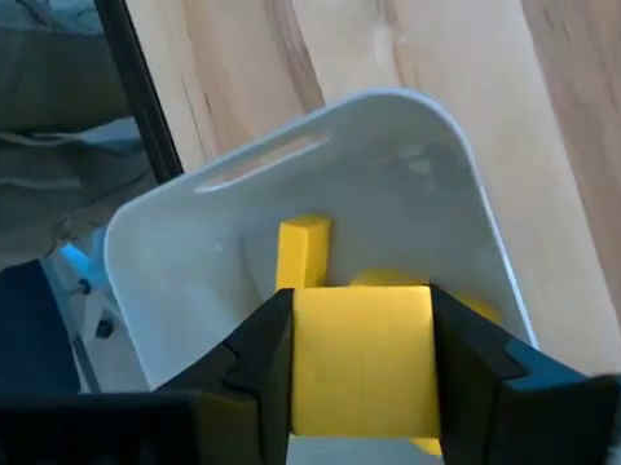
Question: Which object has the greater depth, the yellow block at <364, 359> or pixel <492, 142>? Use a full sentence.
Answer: In this photo, of the yellow block at <364, 359> and pixel <492, 142>, the more distant one is pixel <492, 142>.

